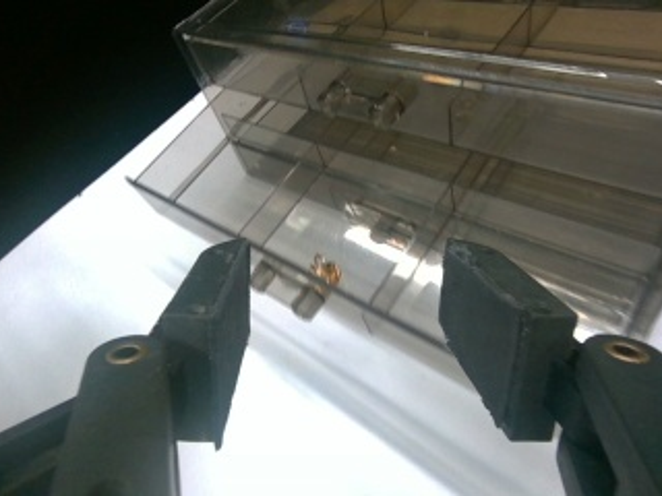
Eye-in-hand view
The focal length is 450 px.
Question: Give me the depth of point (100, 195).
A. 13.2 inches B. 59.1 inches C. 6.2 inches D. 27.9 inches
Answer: A

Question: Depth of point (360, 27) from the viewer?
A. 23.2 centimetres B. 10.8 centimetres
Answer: A

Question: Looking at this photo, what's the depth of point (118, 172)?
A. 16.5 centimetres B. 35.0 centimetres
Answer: B

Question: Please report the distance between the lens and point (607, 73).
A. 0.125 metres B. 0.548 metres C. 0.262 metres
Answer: A

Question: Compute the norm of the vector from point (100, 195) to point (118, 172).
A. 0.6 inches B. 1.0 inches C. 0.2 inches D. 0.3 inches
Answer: B

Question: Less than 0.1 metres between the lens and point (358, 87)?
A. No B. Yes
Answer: A

